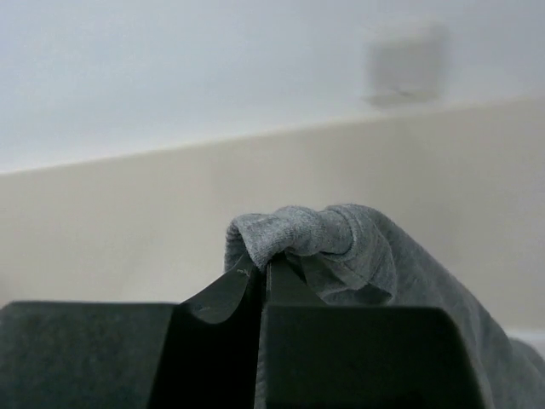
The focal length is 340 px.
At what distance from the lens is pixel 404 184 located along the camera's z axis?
17.76 inches

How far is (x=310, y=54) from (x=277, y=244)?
14.09 inches

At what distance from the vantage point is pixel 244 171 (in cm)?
48.3

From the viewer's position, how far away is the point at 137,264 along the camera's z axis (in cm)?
61.3

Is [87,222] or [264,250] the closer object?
[264,250]

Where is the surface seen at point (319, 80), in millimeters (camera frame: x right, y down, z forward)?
(50, -154, 423)

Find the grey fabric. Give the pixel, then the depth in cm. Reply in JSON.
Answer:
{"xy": [341, 243], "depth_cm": 13.0}

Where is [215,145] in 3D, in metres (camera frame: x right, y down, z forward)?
(-0.091, -0.080, 0.471)

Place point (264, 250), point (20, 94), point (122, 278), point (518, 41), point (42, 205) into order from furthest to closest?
point (122, 278) → point (42, 205) → point (20, 94) → point (518, 41) → point (264, 250)

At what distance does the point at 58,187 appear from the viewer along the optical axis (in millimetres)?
538

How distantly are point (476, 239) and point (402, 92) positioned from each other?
0.245 m

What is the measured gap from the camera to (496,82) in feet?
1.267

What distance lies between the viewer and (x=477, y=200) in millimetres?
447

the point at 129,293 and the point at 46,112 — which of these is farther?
the point at 129,293

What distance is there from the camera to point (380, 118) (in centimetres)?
42.9

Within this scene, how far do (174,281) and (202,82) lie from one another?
0.373 m

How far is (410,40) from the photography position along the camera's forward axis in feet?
1.270

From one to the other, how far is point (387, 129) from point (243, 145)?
193mm
